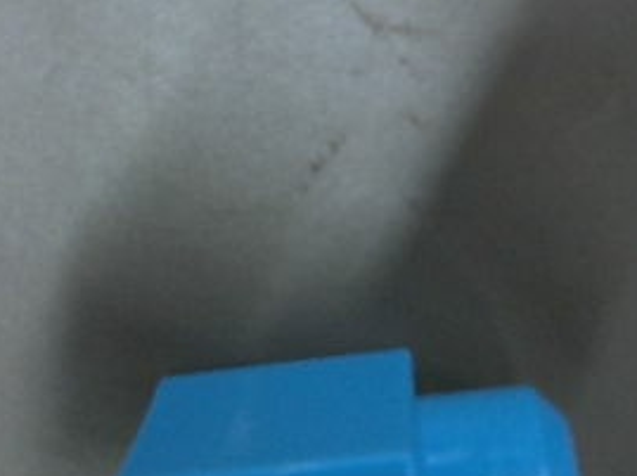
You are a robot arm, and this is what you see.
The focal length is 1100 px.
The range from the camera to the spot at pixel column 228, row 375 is 15.7 cm.
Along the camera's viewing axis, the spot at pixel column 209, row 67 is 15.1 cm out.
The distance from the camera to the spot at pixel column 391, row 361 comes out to 15.5 cm.
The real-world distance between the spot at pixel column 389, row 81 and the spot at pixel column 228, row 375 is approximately 4.7 cm.
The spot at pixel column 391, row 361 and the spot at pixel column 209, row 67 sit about 4.8 cm from each other.
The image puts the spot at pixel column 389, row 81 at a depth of 15.0 cm.
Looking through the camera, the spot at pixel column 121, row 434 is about 17.2 cm away.
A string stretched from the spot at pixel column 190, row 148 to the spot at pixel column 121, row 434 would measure 4.7 cm.
